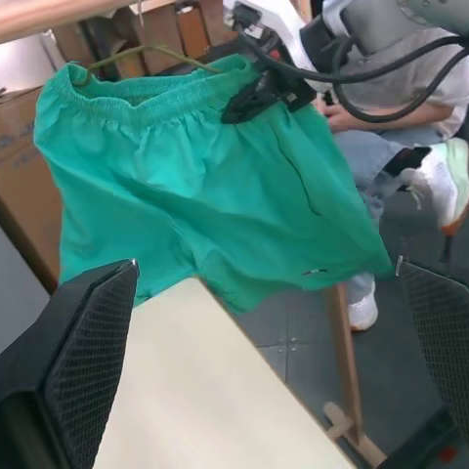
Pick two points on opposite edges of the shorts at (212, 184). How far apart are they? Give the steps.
Physical size ≈ 31.3 cm
Opposite edges: (59, 192), (351, 178)
Apparent size = √((351 − 59)² + (192 − 178)²) = 292 px
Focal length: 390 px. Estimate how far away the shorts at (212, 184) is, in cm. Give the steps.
Distance from the camera = focal length × physical size ÷ apparent size = 390 × 31.3 ÷ 292 = 41.8 cm
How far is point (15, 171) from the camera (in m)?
0.86
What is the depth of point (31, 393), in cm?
5.7
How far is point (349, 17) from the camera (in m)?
0.31
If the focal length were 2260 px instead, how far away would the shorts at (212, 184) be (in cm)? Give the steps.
Distance from the camera = focal length × physical size ÷ apparent size = 2260 × 31.3 ÷ 292 = 242.3 cm
